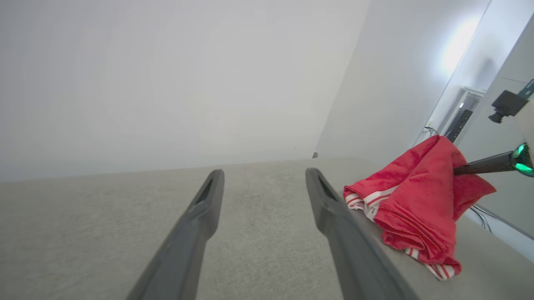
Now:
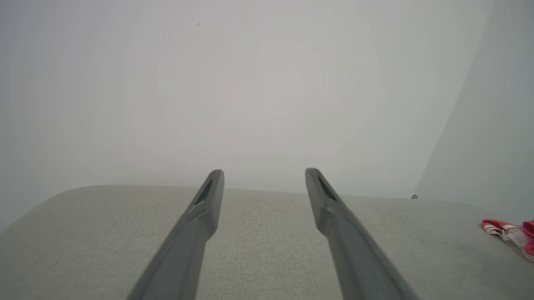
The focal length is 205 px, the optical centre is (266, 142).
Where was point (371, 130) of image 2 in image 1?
[282, 86]
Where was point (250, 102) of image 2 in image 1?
[108, 41]
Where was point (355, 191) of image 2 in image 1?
[269, 155]
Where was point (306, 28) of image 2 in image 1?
out of view
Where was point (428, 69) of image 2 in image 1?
[339, 17]
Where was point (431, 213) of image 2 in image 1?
[340, 172]
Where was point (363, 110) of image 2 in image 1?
[273, 61]
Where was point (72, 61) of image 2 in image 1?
out of view
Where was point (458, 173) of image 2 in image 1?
[360, 128]
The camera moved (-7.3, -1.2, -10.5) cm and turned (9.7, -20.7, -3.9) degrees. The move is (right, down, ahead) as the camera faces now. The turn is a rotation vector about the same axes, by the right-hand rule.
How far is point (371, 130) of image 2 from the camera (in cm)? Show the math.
Match in image 1: (282, 86)
Lens distortion: small
With the camera's turn undone = (282, 86) rotated by (-9.7, 20.7, 3.9) degrees = (364, 122)
Shift in y = 122 - 130 = -8 px, too small to triangulate
Depth ≈ 61.6 cm
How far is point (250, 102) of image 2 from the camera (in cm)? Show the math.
Match in image 1: (108, 41)
Lens distortion: too large to triangulate
Depth ≈ 52.7 cm
